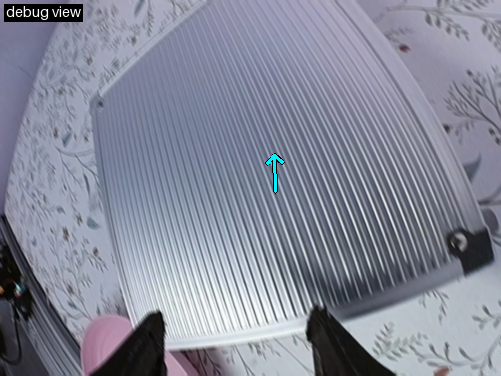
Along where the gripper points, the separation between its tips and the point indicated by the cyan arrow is six centimetres.
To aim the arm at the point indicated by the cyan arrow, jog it two centimetres right and four centimetres up.
